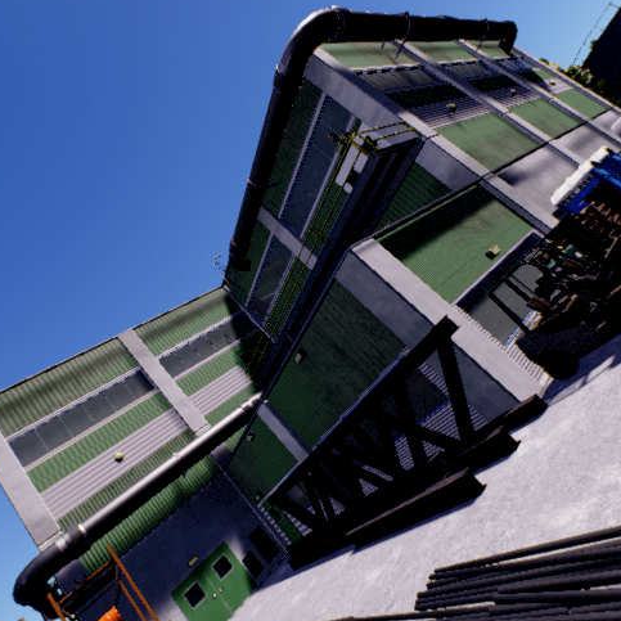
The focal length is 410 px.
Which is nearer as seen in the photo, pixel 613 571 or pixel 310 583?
pixel 613 571

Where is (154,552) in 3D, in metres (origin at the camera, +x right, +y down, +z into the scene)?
(-7.05, 10.86, 18.13)

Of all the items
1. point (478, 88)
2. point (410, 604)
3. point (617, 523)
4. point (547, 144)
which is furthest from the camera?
point (478, 88)

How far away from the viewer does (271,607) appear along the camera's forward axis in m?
12.9

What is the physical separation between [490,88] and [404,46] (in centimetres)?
550

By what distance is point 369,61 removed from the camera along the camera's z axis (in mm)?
19614

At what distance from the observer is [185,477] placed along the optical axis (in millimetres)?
20490

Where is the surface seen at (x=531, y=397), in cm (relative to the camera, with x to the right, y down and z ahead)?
(416, 166, 801)

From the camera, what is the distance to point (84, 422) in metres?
20.5

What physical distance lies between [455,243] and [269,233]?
13680mm

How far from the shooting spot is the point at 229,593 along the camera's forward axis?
18.2 meters

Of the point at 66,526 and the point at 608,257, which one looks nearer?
the point at 608,257

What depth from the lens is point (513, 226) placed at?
13.8 metres

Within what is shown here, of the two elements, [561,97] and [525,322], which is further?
[561,97]

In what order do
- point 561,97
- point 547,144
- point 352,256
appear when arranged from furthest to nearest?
point 561,97, point 547,144, point 352,256

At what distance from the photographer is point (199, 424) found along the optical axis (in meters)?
22.2

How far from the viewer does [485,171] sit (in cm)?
1536

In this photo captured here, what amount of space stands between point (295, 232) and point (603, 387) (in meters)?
17.5

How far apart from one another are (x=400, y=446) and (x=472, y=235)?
6.54 m

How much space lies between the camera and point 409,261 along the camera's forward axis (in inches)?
418

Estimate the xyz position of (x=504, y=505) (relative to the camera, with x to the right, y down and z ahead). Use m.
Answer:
(2.74, 2.78, 5.99)

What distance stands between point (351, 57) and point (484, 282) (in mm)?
13606

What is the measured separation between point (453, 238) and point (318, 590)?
10.0 m
